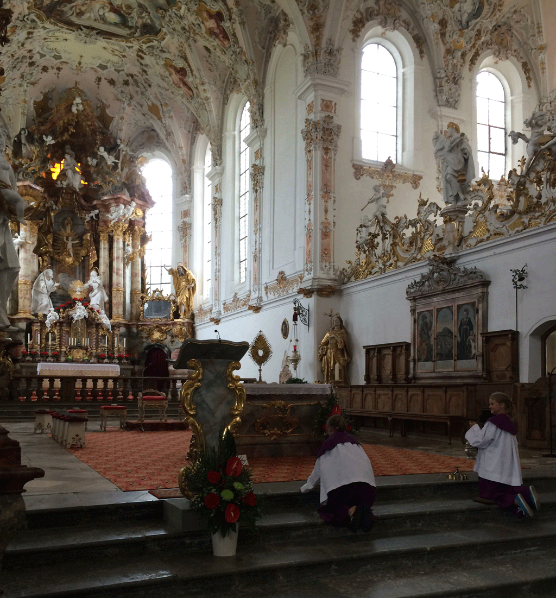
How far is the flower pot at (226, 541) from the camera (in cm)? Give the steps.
Edge pixels: (235, 523), (235, 553)
Physical size: about 25.2 cm
Size in the image = 553 - 523 = 30 px
Focal length: about 680 px
Distance = focal length * physical size / size in the image = 680 * 25.2 / 30 = 571.2 cm
